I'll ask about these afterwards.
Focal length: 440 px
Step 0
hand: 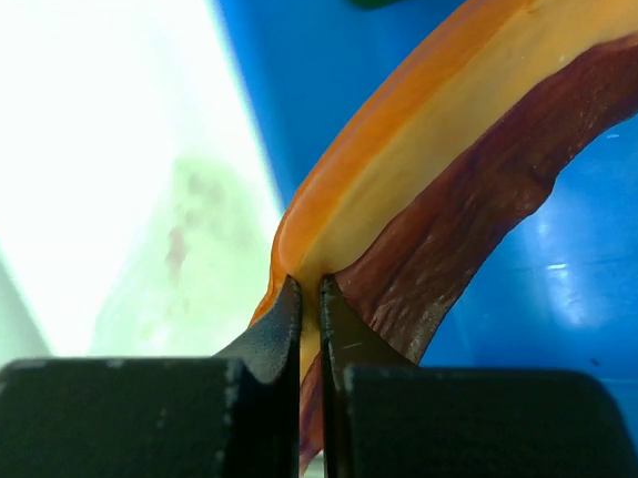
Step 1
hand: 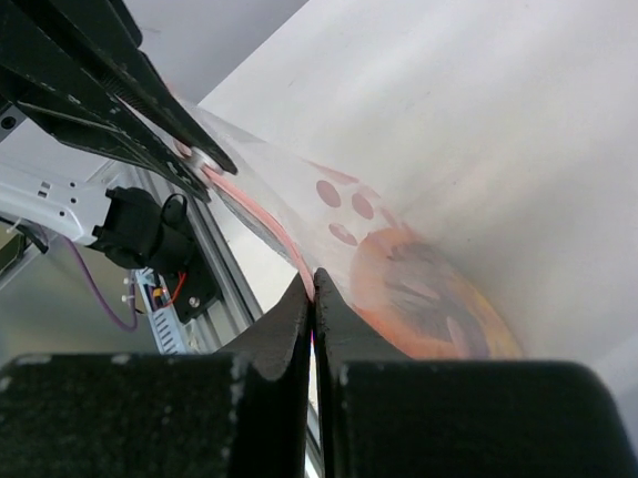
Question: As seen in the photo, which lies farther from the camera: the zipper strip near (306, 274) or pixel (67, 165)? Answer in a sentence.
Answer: The farther one is pixel (67, 165).

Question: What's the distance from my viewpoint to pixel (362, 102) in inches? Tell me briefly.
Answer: About 23.4 inches.

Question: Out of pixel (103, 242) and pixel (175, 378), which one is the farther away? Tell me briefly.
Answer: Farther: pixel (103, 242)

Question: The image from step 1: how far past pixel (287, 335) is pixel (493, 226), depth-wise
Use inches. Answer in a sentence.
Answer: I'd say 13.8 inches.

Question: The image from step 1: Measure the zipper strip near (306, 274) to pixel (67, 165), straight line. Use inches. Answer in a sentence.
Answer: It comes to 30.1 inches.

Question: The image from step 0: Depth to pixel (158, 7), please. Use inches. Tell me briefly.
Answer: Depth: 16.0 inches.

